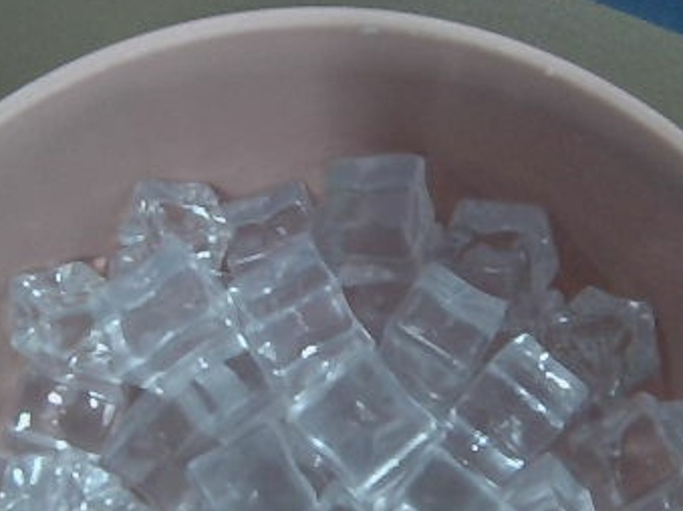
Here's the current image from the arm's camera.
(1) does the point at (164, 375) sit further than 10 centimetres away from the lens
Answer yes or no.
Solution: Yes.
(2) Would you say the point at (289, 463) lies more than 30 centimetres from where the camera is? Answer yes or no.
Solution: No.
(3) Does the point at (434, 161) lie beyond 40 centimetres of the camera? Answer yes or no.
Solution: No.
